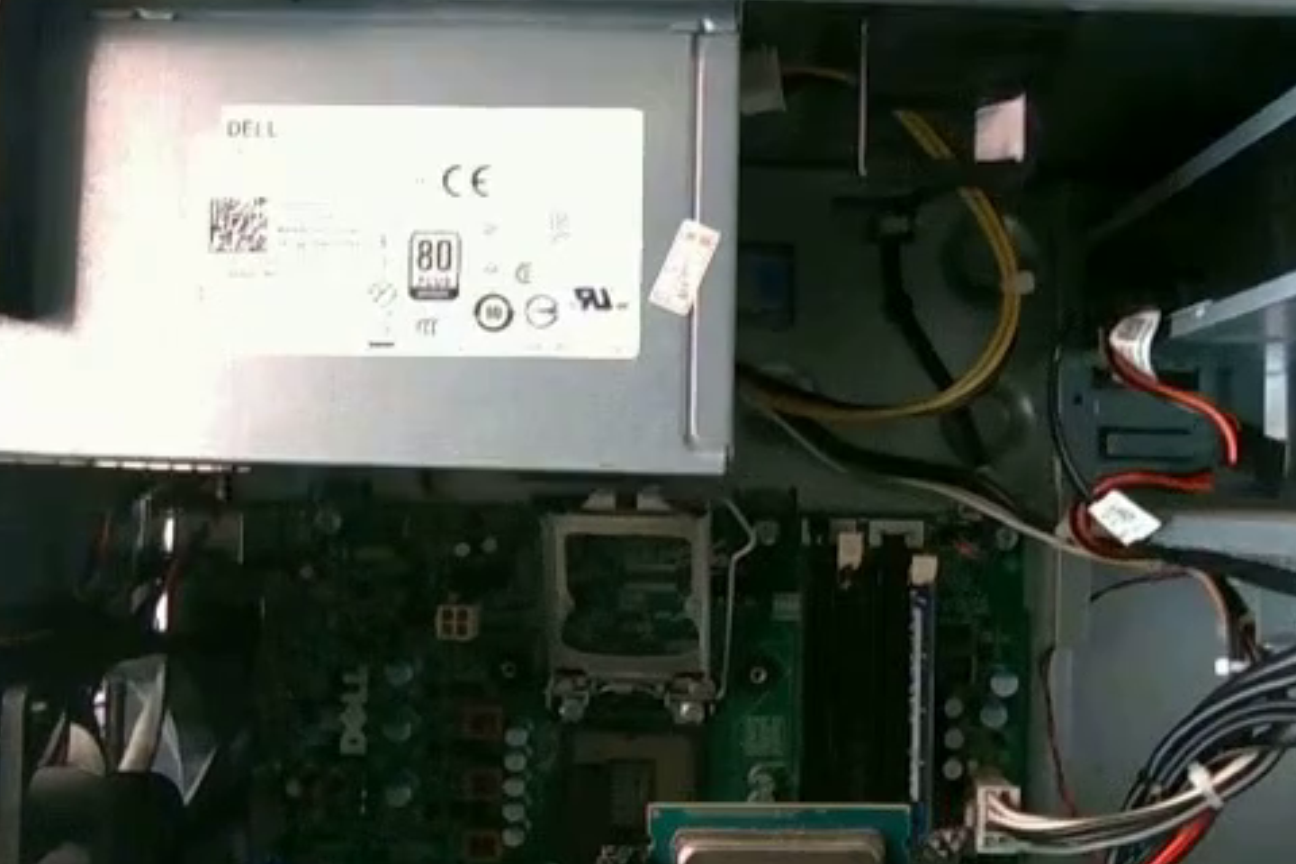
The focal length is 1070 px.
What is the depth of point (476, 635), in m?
0.32
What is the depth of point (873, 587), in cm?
31.7
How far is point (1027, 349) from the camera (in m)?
0.34
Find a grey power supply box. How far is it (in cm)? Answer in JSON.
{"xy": [355, 233], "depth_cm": 18.3}
